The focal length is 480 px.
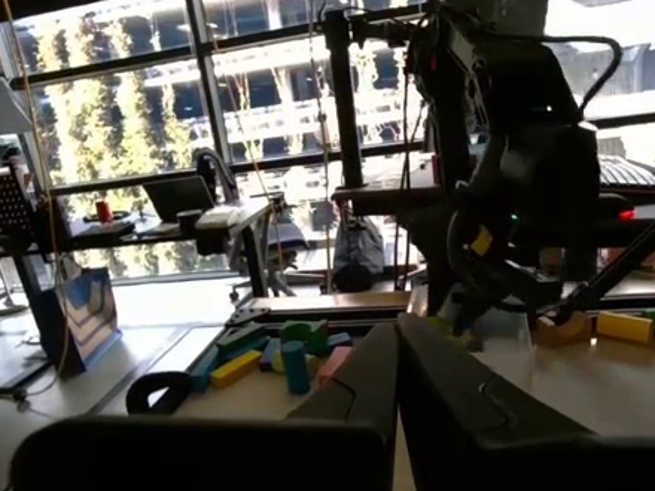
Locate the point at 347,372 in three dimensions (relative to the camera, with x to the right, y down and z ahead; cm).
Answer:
(0.3, 1.9, 7.3)

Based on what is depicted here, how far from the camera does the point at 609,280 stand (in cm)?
62.1

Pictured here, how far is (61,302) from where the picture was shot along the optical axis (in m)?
2.601

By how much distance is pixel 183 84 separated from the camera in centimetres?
335.7

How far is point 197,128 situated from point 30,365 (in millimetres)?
1830

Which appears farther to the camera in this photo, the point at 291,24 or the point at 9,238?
the point at 291,24

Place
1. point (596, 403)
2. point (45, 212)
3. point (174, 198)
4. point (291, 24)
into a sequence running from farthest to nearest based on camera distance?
1. point (291, 24)
2. point (174, 198)
3. point (45, 212)
4. point (596, 403)

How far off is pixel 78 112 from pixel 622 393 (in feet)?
12.611

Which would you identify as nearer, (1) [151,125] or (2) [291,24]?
(2) [291,24]

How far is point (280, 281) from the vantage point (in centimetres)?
298.0

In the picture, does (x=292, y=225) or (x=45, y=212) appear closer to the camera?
(x=45, y=212)

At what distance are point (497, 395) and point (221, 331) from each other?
0.741m

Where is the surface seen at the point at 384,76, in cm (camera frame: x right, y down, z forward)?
(37.2, -109.3, 313.4)

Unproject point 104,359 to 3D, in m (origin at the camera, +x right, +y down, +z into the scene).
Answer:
(-1.274, 0.653, 2.761)

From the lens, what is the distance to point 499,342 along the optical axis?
1.854 feet

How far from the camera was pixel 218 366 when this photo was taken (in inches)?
26.42

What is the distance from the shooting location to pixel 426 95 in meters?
0.652

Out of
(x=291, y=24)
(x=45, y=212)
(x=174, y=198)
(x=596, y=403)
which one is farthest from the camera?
(x=291, y=24)

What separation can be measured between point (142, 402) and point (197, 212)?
5.361 feet

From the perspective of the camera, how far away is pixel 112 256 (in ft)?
11.796

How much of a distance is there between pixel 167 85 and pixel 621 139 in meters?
3.079

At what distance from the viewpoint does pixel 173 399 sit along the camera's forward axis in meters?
0.606

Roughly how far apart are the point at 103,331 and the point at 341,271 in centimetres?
146.9
